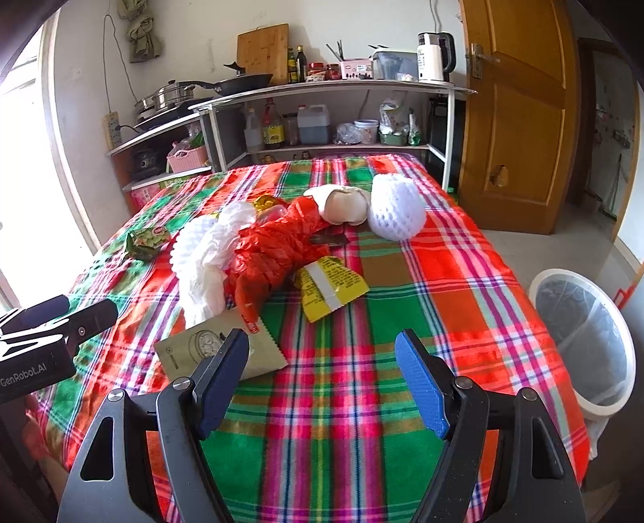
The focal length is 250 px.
Question: Does the camera see the spot at [406, 196] from a shorter distance than the counter seen at [362, 463]?
Answer: no

Question: The spot at [465, 148] is how far from the camera? A rough figure will do. Say it as you would aloud.
Answer: ninety-one centimetres

Question: Estimate the distance between the camera and the spot at [308, 220]. A rough figure will do. Say it as you would aloud.
Answer: twenty-one centimetres

Question: Depth-wise, which is further back, the spot at [168, 96] or the spot at [422, 435]?
Answer: the spot at [168, 96]

Question: Give the depth of the spot at [405, 344] relative to the camera. A rough figure will do. Say it as you would aloud.
Answer: ten centimetres

Question: Length of the straight line joining the spot at [422, 435] and the counter seen at [362, 463]? A rough figure will do. Say it as you would aloud.
Answer: four centimetres

Question: Could you estimate how far the spot at [244, 447] is from the camera? A rough figure will do. Say it as you would aloud.
Answer: eleven centimetres

